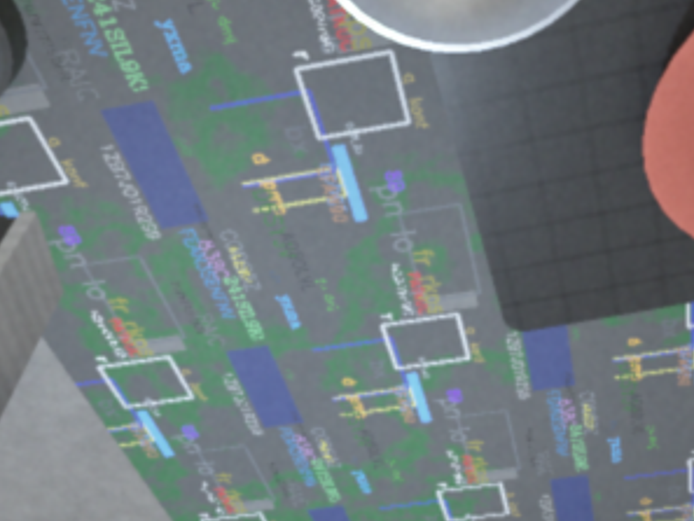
Determine whether the surface at (503, 92) is within 14 centimeters of the end-effector fingertips.
A. Yes
B. No
-> B. No
What's the approach-axis offset to the surface at (512, 216) from the fingertips?
A. 28.7 centimeters
B. 18.3 centimeters
-> A. 28.7 centimeters
Check whether the surface at (512, 216) lies right of the TCP.
A. Yes
B. No
-> A. Yes
